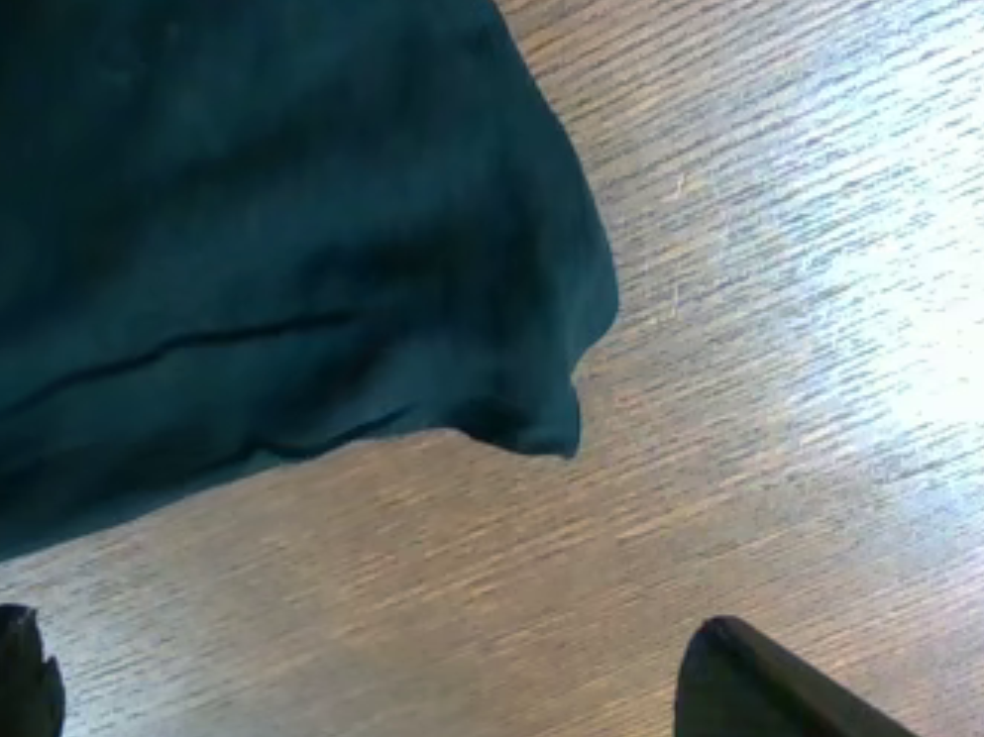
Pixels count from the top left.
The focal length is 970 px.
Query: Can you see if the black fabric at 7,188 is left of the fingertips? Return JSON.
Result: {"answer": true}
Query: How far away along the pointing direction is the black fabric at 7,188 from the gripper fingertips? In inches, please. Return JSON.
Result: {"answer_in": 3.9}
